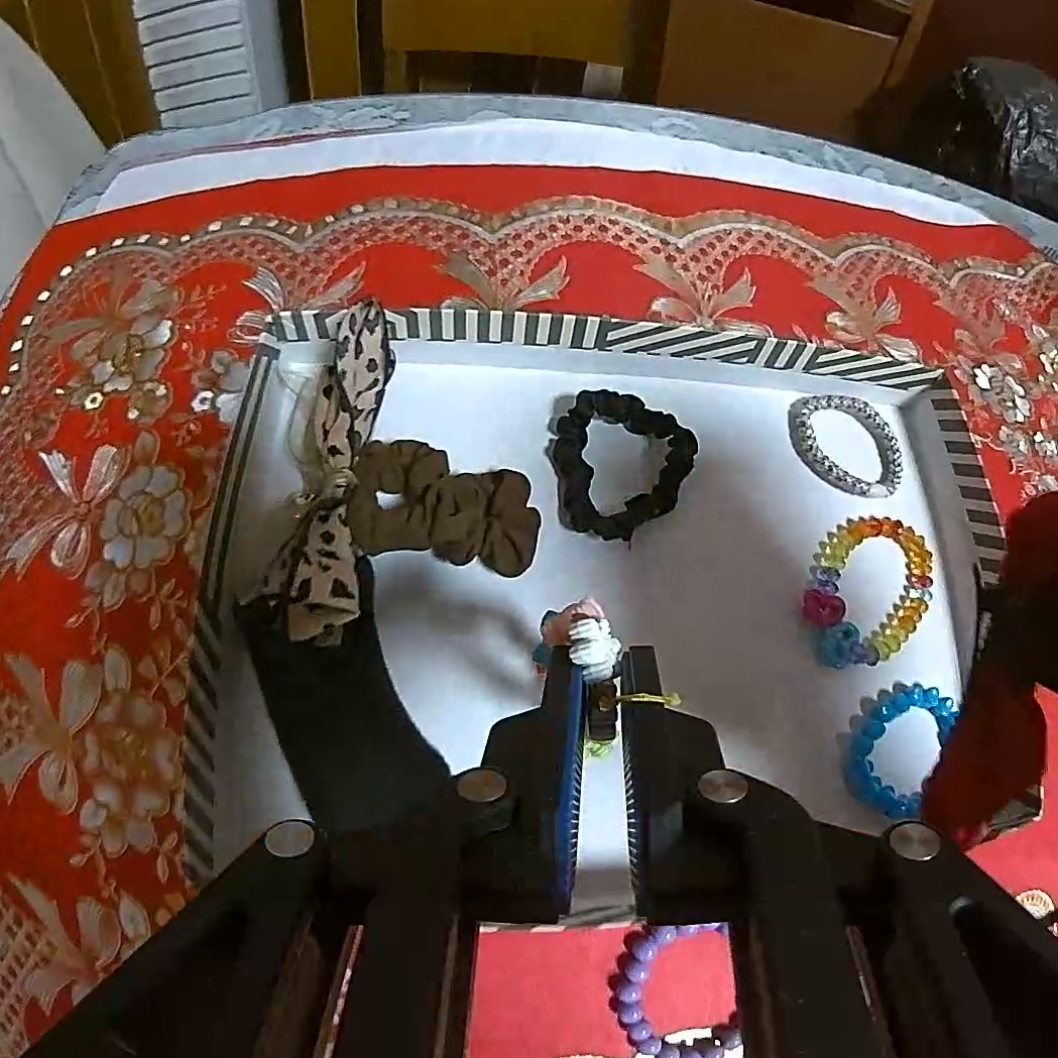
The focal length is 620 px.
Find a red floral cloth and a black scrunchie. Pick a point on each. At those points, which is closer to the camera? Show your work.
Red floral cloth: at (76, 573), depth ≈ 19.9 cm
Black scrunchie: at (618, 408), depth ≈ 26.4 cm
Compare the depths: 19.9 < 26.4
Closer: red floral cloth
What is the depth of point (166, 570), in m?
0.21
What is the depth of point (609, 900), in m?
0.18
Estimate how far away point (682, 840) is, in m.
0.07
